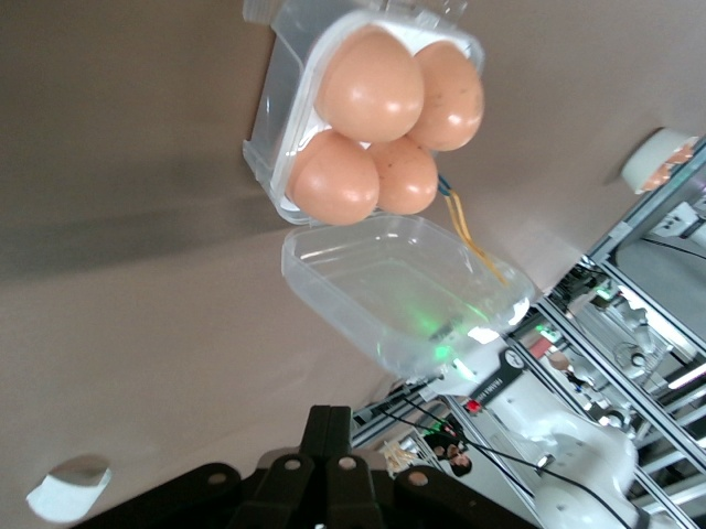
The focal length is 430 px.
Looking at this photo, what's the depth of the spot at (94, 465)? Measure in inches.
13.7
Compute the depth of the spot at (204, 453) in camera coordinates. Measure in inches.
19.5
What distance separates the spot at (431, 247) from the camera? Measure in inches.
10.5
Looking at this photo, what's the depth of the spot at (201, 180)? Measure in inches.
8.1
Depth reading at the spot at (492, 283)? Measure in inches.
10.1
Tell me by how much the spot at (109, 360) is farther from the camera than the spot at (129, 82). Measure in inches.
4.3
